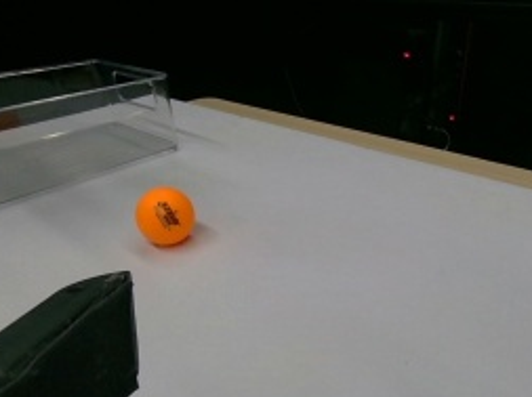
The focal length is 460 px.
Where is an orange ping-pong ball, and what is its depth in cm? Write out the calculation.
Location: (167, 213)
Edges: (135, 216), (194, 216)
Apparent size = 194 - 135 = 59 px
Actual size: about 3.9 cm
Depth = focal length * actual size / apparent size = 460 * 3.9 / 59 = 30.4 cm
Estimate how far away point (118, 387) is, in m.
0.08
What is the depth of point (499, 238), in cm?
32.7
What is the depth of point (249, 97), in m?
1.43
